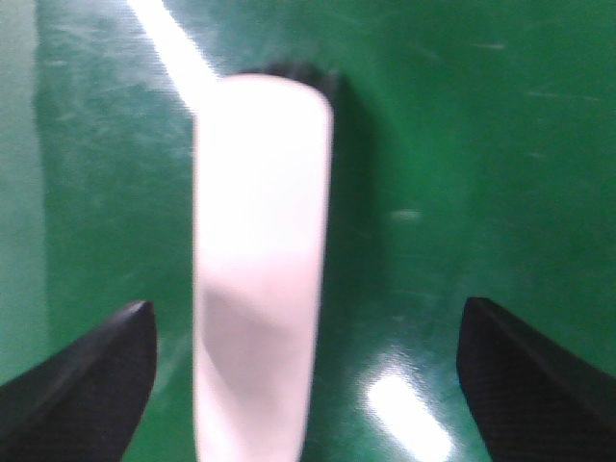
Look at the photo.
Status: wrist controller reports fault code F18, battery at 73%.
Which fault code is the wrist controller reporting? The wrist controller is reporting fault code F18.
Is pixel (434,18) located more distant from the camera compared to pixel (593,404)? Yes
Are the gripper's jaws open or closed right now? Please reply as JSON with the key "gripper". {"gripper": "open"}
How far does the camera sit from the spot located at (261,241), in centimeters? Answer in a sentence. I'd say 14.0 centimeters.
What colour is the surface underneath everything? Dark green
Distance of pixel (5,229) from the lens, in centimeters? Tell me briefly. Depth: 20.6 centimeters.
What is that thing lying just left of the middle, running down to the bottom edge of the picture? It's a long, pale, smooth object with a rounded end, but I can't tell exactly what it is.
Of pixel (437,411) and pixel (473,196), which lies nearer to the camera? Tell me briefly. Looks like pixel (473,196).
